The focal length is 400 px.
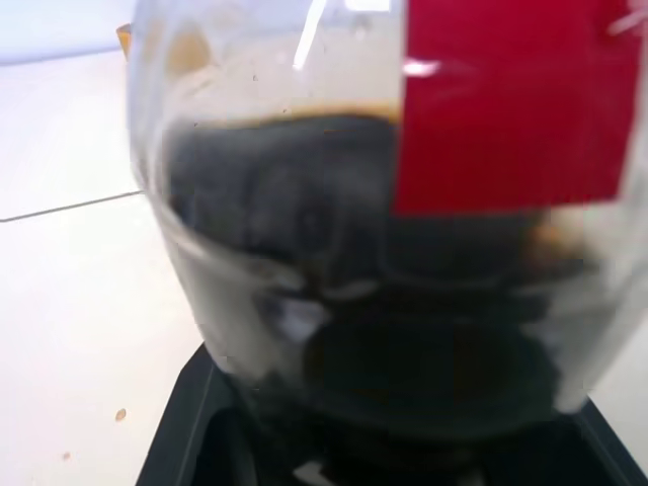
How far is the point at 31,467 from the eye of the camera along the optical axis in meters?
0.126

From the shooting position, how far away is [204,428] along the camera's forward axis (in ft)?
0.206

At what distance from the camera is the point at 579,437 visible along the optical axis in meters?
0.067

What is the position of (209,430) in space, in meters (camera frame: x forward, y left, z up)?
(0.063, 0.019, -0.030)

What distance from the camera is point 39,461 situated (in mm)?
127

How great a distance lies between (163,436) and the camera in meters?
0.061

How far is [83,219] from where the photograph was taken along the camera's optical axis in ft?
0.778

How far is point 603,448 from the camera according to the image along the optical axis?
6.4 centimetres

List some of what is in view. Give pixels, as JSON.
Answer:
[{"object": "dark drink", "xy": [354, 263]}]

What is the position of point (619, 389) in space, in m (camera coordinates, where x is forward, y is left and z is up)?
(0.127, -0.094, -0.047)

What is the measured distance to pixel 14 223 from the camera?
0.789 ft
